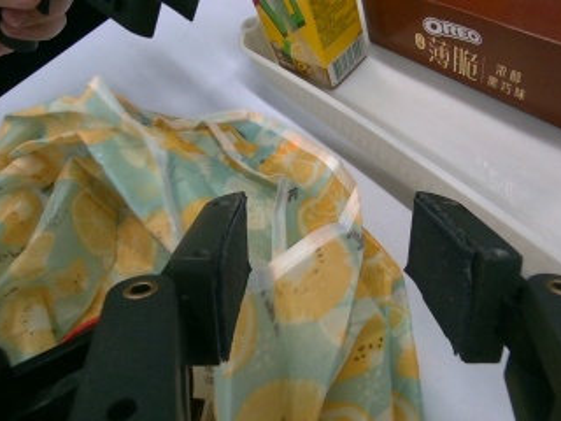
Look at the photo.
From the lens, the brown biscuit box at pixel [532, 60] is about 188 mm away.
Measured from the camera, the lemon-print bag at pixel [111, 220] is 290 mm away.
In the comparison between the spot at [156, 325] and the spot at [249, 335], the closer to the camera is the spot at [156, 325].
